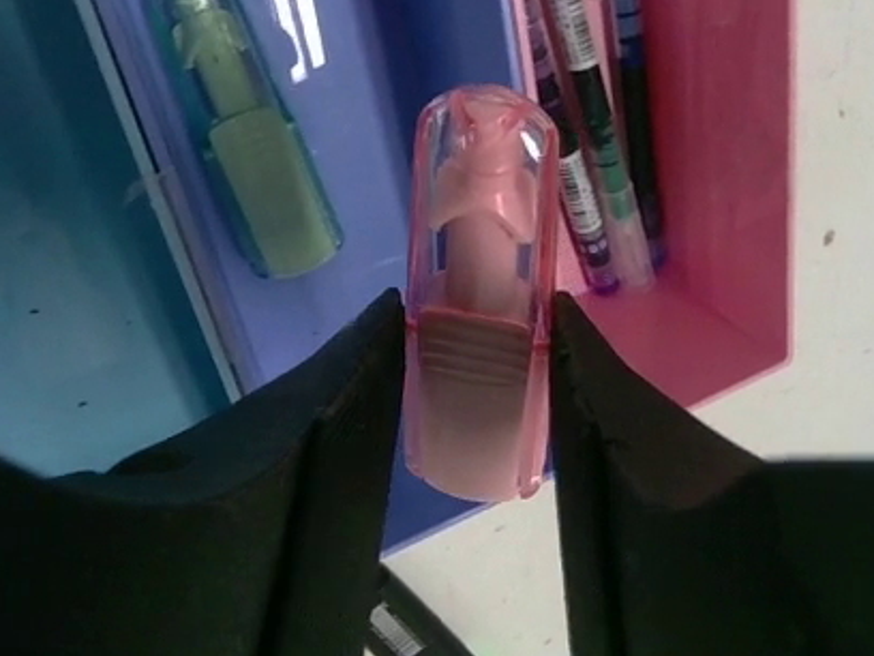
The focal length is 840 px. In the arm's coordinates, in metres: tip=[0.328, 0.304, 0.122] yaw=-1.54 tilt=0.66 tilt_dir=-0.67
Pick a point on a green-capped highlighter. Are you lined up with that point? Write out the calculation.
Green-capped highlighter: pixel (249, 142)
Spot straight below the gripper: (474, 307)
Offset right in the picture ≈ -0.022 m
Offset up in the picture ≈ 0.007 m
Picture right, in the arm's axes = (cos(yaw), sin(yaw)) = (cos(-1.54), sin(-1.54)) = (0.031, -1.000)
Picture up, in the arm's axes = (-sin(yaw), cos(yaw)) = (1.000, 0.031)
Move = offset right × picture right + offset up × picture up = -0.022 × (0.031, -1.000) + 0.007 × (1.000, 0.031) = (0.006, 0.022) m
Goal = tip + move = (0.328, 0.304) + (0.006, 0.022) = (0.334, 0.326) m
Distance to move = √(0.006² + 0.022²) = 0.023 m
Lined up (within 0.02 m)? 0.023 ≥ 0.02, so no
